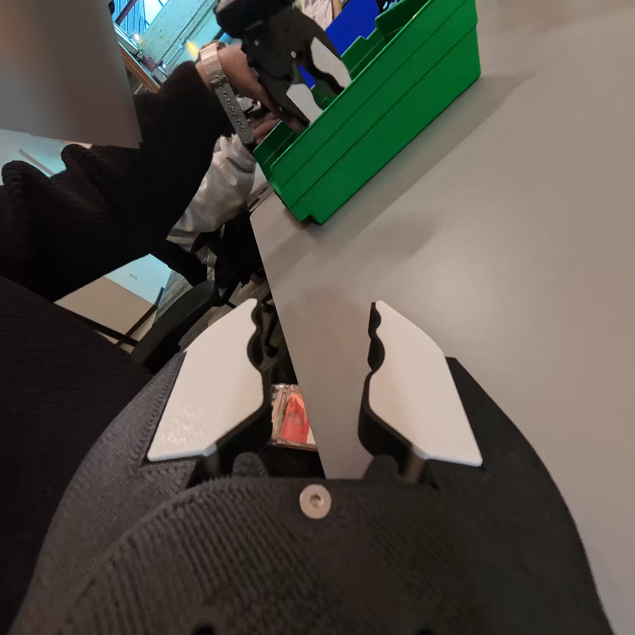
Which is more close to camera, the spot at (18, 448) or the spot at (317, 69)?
the spot at (18, 448)
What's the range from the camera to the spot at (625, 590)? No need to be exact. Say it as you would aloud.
nine centimetres
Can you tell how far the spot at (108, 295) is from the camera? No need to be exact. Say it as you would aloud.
three hundred thirty-two centimetres
